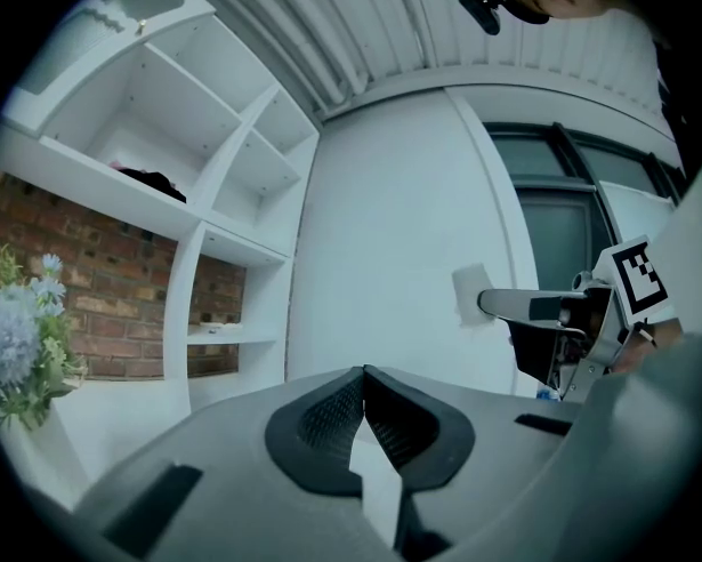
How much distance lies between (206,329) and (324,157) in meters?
1.261

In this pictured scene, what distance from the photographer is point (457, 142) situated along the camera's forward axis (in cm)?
69.6

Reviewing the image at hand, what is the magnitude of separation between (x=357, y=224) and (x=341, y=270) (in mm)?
246

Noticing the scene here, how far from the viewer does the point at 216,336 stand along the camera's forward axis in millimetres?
329

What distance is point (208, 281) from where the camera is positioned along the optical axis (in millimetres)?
532

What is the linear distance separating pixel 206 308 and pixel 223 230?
366 millimetres

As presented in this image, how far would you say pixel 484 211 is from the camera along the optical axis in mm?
595

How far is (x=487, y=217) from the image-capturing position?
58.6 centimetres

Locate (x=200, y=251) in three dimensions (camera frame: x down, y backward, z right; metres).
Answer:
(-0.092, -0.441, -0.473)

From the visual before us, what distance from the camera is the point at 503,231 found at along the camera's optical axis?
549 mm

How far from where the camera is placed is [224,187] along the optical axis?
0.522 metres

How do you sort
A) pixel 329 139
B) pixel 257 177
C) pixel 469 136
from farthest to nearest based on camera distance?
pixel 329 139 → pixel 469 136 → pixel 257 177

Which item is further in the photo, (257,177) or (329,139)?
(329,139)

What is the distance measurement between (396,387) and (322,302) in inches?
30.67

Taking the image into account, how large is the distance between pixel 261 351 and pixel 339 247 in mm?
582

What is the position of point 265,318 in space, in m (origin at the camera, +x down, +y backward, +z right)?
(0.120, -0.521, -0.278)

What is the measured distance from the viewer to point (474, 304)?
0.165 m

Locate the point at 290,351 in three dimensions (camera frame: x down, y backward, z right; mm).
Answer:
(377, -863, -326)

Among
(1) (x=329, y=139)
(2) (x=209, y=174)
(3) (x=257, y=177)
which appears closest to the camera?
(2) (x=209, y=174)

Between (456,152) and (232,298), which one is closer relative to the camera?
(232,298)

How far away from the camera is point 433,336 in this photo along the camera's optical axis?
1.969 feet

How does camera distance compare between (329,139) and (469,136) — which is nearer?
(469,136)

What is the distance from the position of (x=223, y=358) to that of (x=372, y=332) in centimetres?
61.6
